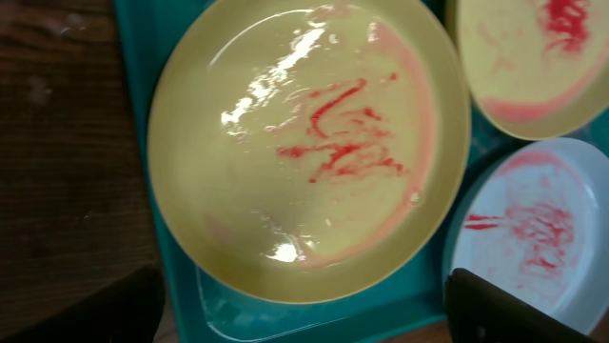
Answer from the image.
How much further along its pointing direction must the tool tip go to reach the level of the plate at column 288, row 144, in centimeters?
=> Around 9.6 cm.
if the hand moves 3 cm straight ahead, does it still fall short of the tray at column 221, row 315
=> Yes.
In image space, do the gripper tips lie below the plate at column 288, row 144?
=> Yes.
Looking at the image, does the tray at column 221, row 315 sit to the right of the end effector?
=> No.
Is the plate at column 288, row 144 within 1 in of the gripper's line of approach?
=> Yes.
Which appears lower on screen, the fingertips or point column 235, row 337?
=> Point column 235, row 337.
